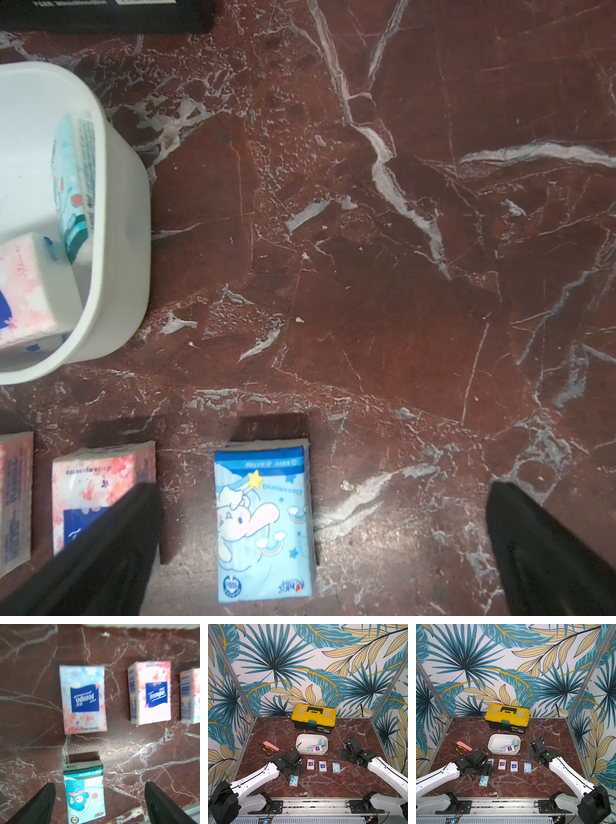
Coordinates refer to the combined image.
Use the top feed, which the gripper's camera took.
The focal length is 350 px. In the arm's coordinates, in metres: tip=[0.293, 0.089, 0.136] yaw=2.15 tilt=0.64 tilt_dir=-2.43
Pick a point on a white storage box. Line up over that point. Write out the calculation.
White storage box: pixel (114, 214)
Going straight down, the gripper lands at: (342, 424)
Error right in the picture: about -0.121 m
Error up in the picture: about 0.108 m
Picture right, in the arm's axes = (cos(yaw), sin(yaw)) = (cos(2.15), sin(2.15)) = (-0.547, 0.837)
Picture up, in the arm's axes = (-sin(yaw), cos(yaw)) = (-0.837, -0.547)
Move = error right * picture right + error up * picture up = -0.121 * (-0.547, 0.837) + 0.108 * (-0.837, -0.547) = (-0.024, -0.160) m
Target = tip + move = (0.293, 0.089) + (-0.024, -0.160) = (0.269, -0.071) m
Length of the move = sqrt((-0.024)^2 + (-0.160)^2) = 0.162 m
Lined up before the move (within 0.02 m)? 0.162 >= 0.02, so no
